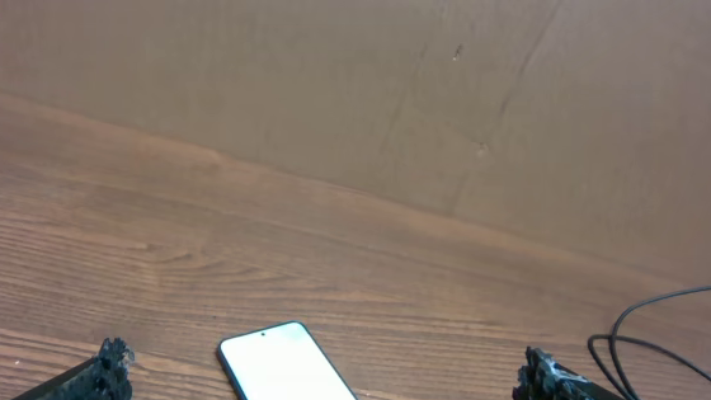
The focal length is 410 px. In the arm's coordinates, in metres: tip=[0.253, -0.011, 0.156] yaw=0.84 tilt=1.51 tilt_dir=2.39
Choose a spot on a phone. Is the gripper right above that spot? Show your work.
Phone: at (302, 394)
Spot straight below the gripper: below the image
Error right in the image ≈ 0.039 m
Error up in the image ≈ 0.126 m
Image right, in the arm's axes = (cos(yaw), sin(yaw)) = (cos(0.84), sin(0.84)) = (0.667, 0.745)
Image up, in the arm's axes = (-sin(yaw), cos(yaw)) = (-0.745, 0.667)
Move = error right * image right + error up * image up = 0.039 * (0.667, 0.745) + 0.126 * (-0.745, 0.667) = (-0.068, 0.113) m
New position = tip + move = (0.253, -0.011) + (-0.068, 0.113) = (0.185, 0.102) m
Length of the move = sqrt((-0.068)^2 + 0.113^2) = 0.132 m
Lined up (within 0.02 m)? 0.132 >= 0.02, so no
